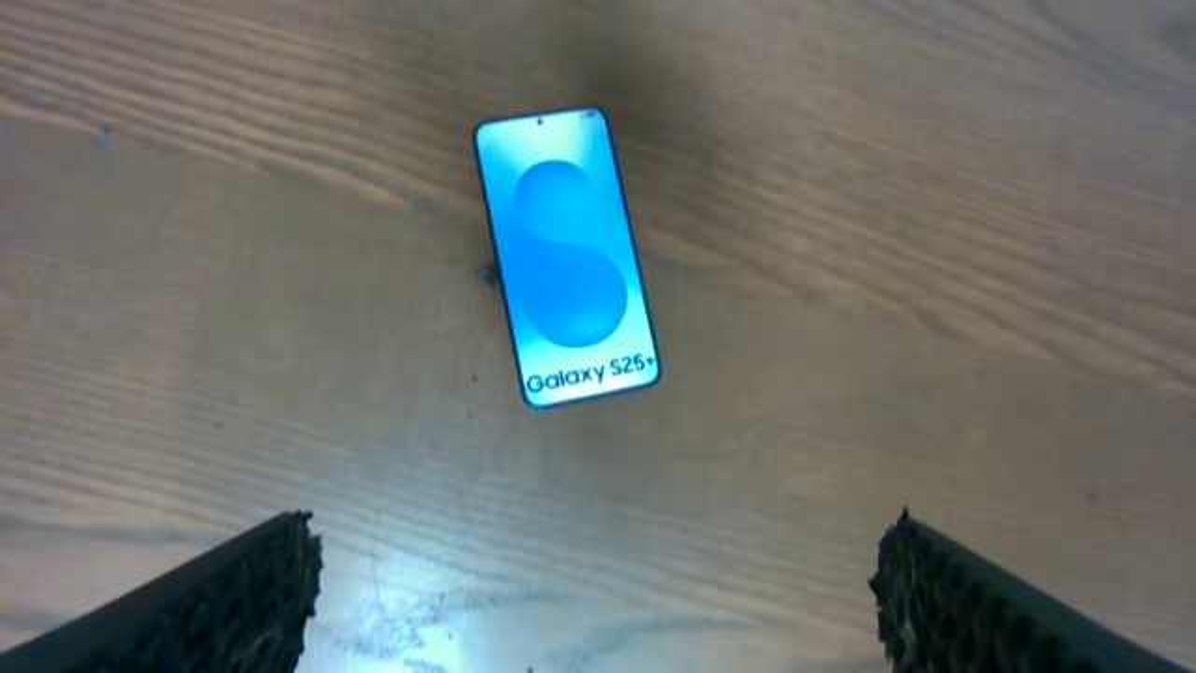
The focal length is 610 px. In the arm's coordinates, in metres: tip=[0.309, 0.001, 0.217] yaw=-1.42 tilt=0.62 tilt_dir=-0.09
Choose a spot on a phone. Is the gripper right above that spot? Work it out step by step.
Phone: pixel (580, 318)
Where the gripper would land: (526, 461)
Error right in the image ~ 0.026 m
Error up in the image ~ 0.075 m
Image right, in the arm's axes = (cos(yaw), sin(yaw)) = (cos(-1.42), sin(-1.42)) = (0.150, -0.989)
Image up, in the arm's axes = (-sin(yaw), cos(yaw)) = (0.989, 0.150)
Move = error right * image right + error up * image up = 0.026 * (0.150, -0.989) + 0.075 * (0.989, 0.150) = (0.078, -0.014) m
Target = tip + move = (0.309, 0.001) + (0.078, -0.014) = (0.387, -0.013) m
Distance to move = sqrt(0.078**2 + (-0.014)**2) = 0.079 m
Lined up (within 0.02 m)? 0.079 >= 0.02, so no
